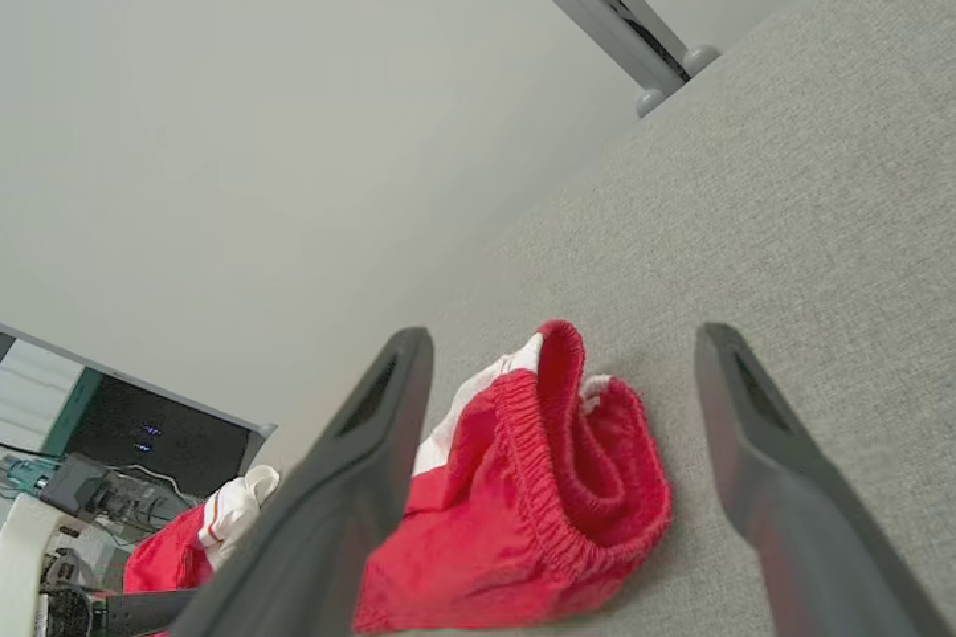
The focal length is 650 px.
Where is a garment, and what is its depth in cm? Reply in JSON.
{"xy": [531, 514], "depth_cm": 23.2}
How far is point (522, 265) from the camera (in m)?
0.472
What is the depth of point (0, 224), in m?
0.853
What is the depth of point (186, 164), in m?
0.796
